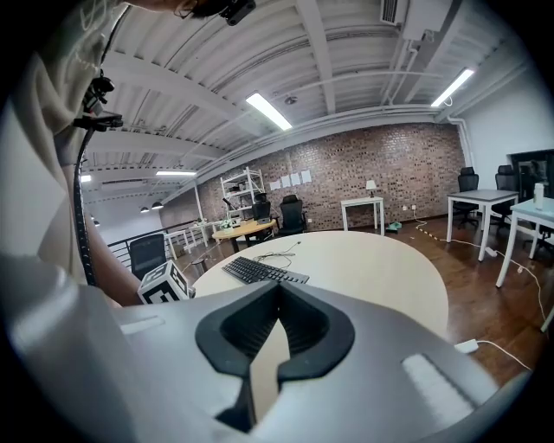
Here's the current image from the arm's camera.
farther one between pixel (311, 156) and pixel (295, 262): pixel (311, 156)
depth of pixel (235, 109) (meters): 1.86
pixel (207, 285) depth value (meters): 0.50
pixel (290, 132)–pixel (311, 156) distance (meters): 0.73
